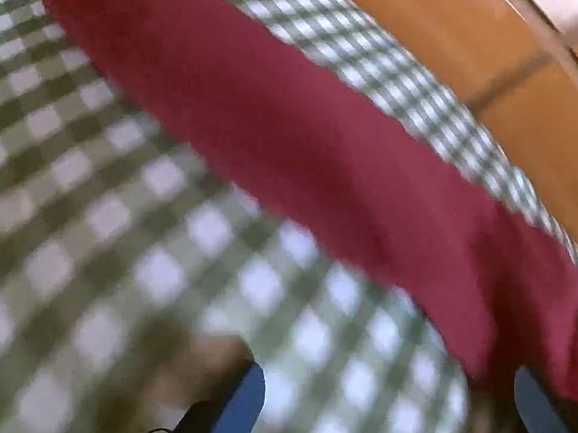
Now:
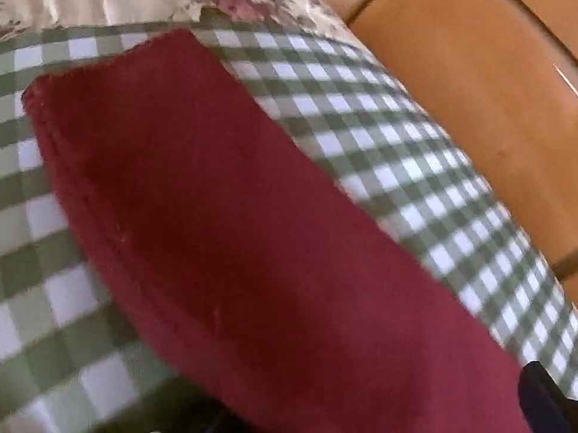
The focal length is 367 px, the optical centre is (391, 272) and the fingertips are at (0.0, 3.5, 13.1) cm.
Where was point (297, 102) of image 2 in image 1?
out of view
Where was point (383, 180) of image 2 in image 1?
[302, 31]
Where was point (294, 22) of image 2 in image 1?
out of view
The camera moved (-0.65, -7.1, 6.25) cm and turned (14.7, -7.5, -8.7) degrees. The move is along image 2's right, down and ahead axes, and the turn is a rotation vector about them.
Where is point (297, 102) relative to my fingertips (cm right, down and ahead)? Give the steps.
Same point in image 1: out of view, so can't triangulate
Depth ≈ 18.0 cm
Right of the camera ≈ -5.1 cm
Down from the camera ≈ -9.3 cm
From the fingertips = (right, down, depth) − fingertips = (-5.1, -9.3, 18.0) − (0.0, 3.5, 13.1) = (-5.1, -12.8, 4.9) cm
Between the fingers? no
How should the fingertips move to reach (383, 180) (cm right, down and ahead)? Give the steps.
Same point in image 1: (302, 31)
Lens distortion: too large to triangulate
Depth ≈ 19.9 cm
Right of the camera = (x − centre x) × depth ÷ focal length = (383 − 391) × 19.9 ÷ 367 = -0.4 cm
Down from the camera = (y − centre y) × depth ÷ focal length = (180 − 272) × 19.9 ÷ 367 = -5.0 cm
From the fingertips = (right, down, depth) − fingertips = (-0.4, -5.0, 19.9) − (0.0, 3.5, 13.1) = (-0.4, -8.5, 6.8) cm
Between the fingers? no
